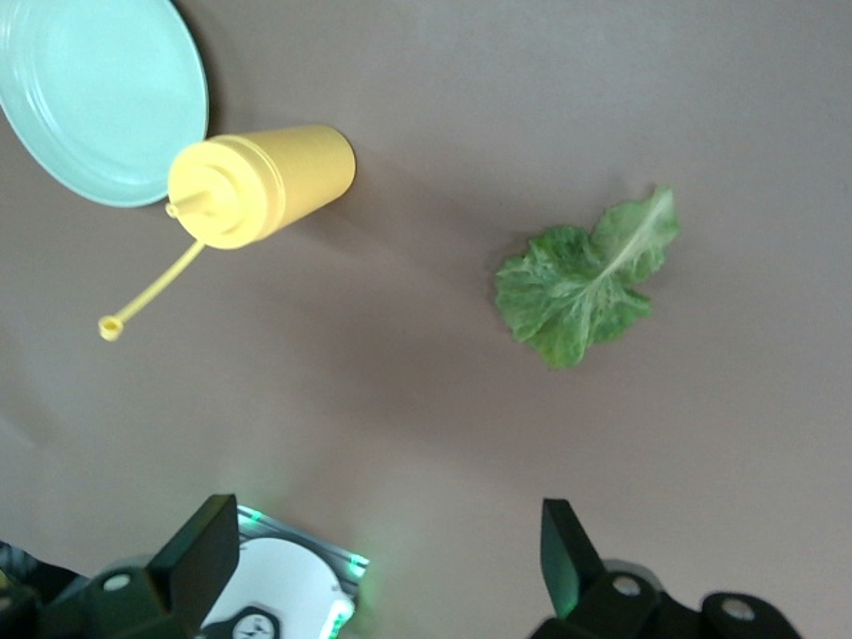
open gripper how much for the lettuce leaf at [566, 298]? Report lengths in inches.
I'd estimate 3.9 inches.
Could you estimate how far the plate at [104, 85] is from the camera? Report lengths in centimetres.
I'd estimate 44.4 centimetres.
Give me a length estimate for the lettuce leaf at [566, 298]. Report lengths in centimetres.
15.3 centimetres.
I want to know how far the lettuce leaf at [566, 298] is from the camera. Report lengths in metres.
Around 0.432 metres.
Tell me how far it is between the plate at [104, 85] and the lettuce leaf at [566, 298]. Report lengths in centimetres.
Straight line: 43.9 centimetres.
